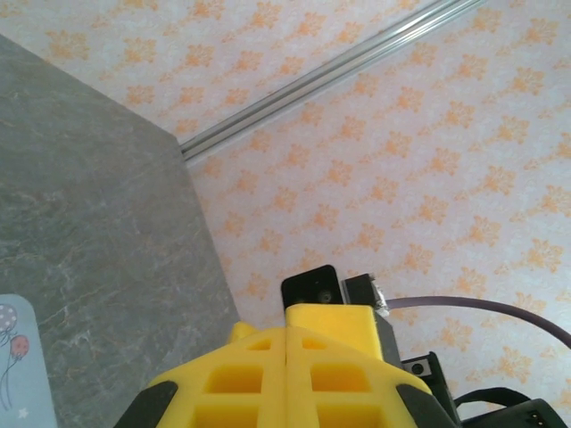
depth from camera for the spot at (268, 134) roughly 762 mm
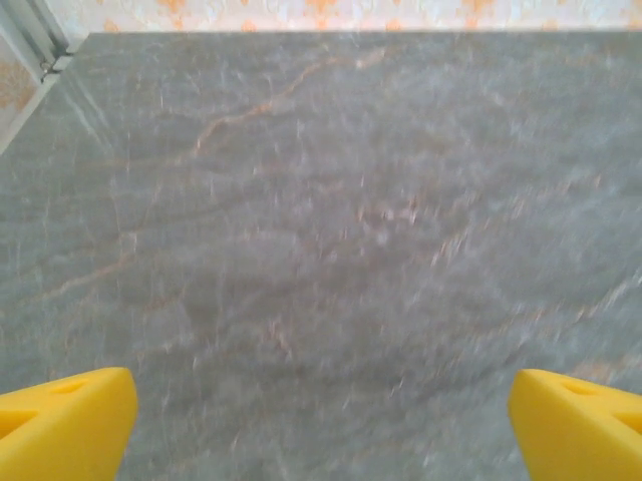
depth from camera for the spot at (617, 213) roughly 241 mm
